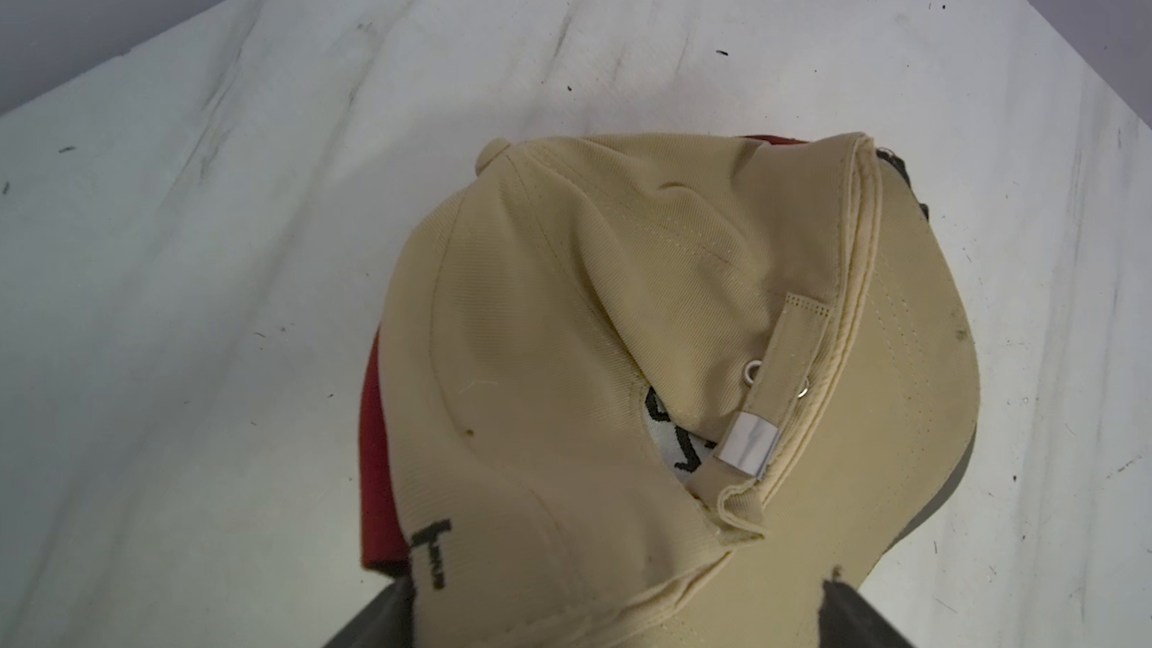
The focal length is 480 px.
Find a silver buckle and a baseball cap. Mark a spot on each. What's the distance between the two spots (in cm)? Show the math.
Silver buckle: at (746, 446), depth ≈ 17.6 cm
Baseball cap: at (581, 363), depth ≈ 16.4 cm
Difference across the image ≈ 6.7 cm
Depth difference = 17.6 - 16.4 = 1.2 cm
Straight-line distance = √(difference across the image² + depth difference²) = √(6.7² + 1.2²) = 6.8 cm
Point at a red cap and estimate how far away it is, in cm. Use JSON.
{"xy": [375, 451], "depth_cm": 9.9}
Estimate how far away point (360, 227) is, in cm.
23.4
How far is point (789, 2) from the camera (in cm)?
31.3
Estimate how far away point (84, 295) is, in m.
0.208
